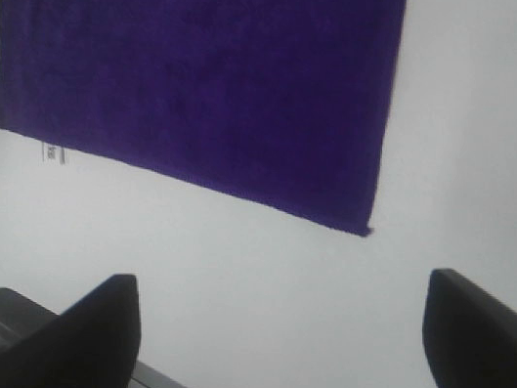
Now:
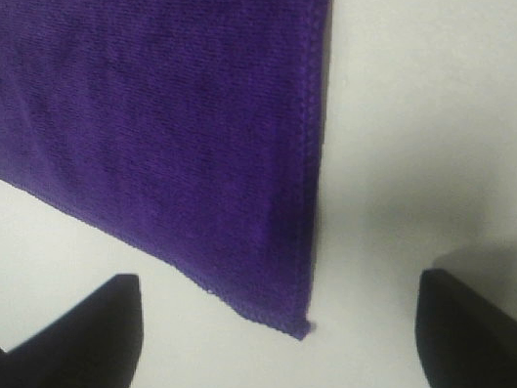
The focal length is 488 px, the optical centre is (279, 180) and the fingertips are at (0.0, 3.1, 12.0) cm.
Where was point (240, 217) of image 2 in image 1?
[329, 166]
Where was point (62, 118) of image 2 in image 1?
[196, 113]
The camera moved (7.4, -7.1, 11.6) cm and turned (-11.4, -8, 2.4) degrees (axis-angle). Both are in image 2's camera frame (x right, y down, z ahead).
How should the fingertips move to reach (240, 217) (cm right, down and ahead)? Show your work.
Match in image 1: (329, 166)
Lens distortion: small
Corrected for the turn = (329, 166) rotated by (11.4, 8, -2.4) degrees = (399, 62)
Shift in x = 399 - 240 = 159 px
Pixels from centre = 399 - 279 = 120 px
Depth = (focal length * move right - pixels from centre * move ahead) / shift = (488 * 7.4 - 120 * 11.6) / 159 = (3611.2 - 1392) / 159 = 2219.2 / 159 = 14.0 cm
Right of the camera = (x - centre x) * depth / focal length = (240 - 279) * 14.0 / 488 = -1.1 cm
Down from the camera = (y - centre y) * depth / focal length = (217 - 180) * 14.0 / 488 = 1.1 cm
Offset = (right, down, depth) - fingertips = (-1.1, 1.1, 14.0) - (0.0, 3.1, 12.0) = (-1.1, -2.0, 2.0) cm
Would the fingertips close on that exact spot? no
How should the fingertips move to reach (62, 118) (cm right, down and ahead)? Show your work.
Match in image 1: (196, 113)
Lens distortion: small
Corrected for the turn = (196, 113) rotated by (11.4, 8, -2.4) degrees = (258, 14)
Shift in x = 258 - 62 = 196 px
Pixels from centre = 258 - 279 = -21 px
Depth = (focal length * move right - pixels from centre * move ahead) / shift = (488 * 7.4 - (-21) * 11.6) / 196 = (3611.2 - (-243.6)) / 196 = 3854.8 / 196 = 19.7 cm
Right of the camera = (x - centre x) * depth / focal length = (62 - 279) * 19.7 / 488 = -8.8 cm
Down from the camera = (y - centre y) * depth / focal length = (118 - 180) * 19.7 / 488 = -2.5 cm
Offset = (right, down, depth) - fingertips = (-8.8, -2.5, 19.7) - (0.0, 3.1, 12.0) = (-8.8, -5.6, 7.7) cm
Would the fingertips close on that exact spot? no
